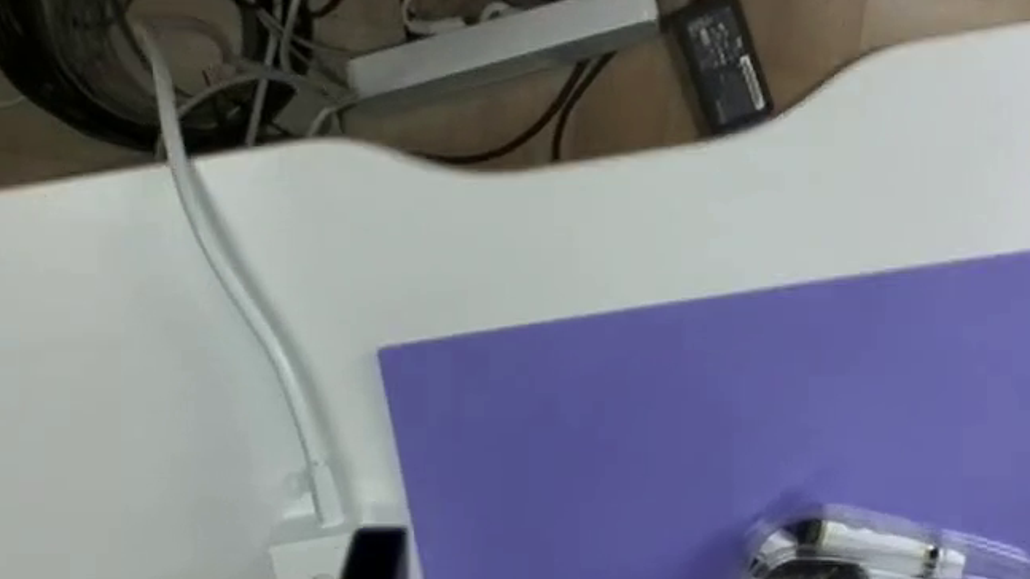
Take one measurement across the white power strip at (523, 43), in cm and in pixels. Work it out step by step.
Real size ≈ 31.1 cm
Endpoints: (352, 90), (656, 7)
Apparent size = √((656 − 352)² + (90 − 7)²) = 315 px
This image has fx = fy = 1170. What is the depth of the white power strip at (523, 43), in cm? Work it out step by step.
Depth = focal length × real size / apparent size = 1170 × 31.1 / 315 = 115.5 cm
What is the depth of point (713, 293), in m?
0.561
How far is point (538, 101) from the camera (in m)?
1.238
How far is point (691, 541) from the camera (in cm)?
60.1
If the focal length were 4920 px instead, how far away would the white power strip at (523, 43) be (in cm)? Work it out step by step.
Depth = focal length × real size / apparent size = 4920 × 31.1 / 315 = 485.8 cm
